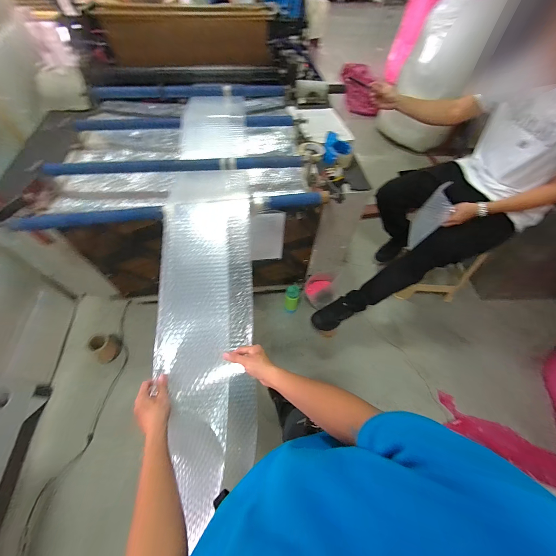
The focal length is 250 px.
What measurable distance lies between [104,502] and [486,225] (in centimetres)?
193.2

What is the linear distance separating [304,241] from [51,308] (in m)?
1.35

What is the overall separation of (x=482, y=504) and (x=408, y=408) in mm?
1285

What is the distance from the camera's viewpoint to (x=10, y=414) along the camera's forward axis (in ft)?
3.42

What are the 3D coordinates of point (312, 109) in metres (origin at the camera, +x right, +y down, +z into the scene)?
(0.174, -0.846, 1.254)

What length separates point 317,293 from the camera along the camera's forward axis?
134.8cm

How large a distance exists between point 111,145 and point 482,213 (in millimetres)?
1485

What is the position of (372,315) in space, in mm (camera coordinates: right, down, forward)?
(583, 233, 1540)

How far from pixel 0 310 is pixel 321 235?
4.547 feet

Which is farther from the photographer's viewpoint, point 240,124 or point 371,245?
point 371,245

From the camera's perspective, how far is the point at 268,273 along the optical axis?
1.28 m

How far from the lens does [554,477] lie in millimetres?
1093

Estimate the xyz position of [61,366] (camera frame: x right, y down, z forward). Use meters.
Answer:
(-1.134, 0.462, 1.312)

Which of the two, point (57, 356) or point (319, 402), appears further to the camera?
point (57, 356)

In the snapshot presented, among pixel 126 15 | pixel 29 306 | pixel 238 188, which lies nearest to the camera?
pixel 238 188

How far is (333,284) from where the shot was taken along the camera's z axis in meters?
1.33

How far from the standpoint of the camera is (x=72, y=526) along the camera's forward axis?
977 millimetres

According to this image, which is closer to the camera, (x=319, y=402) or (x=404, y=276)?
(x=319, y=402)

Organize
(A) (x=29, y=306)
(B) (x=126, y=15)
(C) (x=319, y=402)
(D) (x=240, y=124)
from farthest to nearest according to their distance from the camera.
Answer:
(A) (x=29, y=306) > (B) (x=126, y=15) > (D) (x=240, y=124) > (C) (x=319, y=402)

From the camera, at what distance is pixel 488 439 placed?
118.8 centimetres

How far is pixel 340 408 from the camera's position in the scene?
412mm

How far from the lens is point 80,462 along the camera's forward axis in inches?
42.99

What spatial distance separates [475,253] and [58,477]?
2036 mm
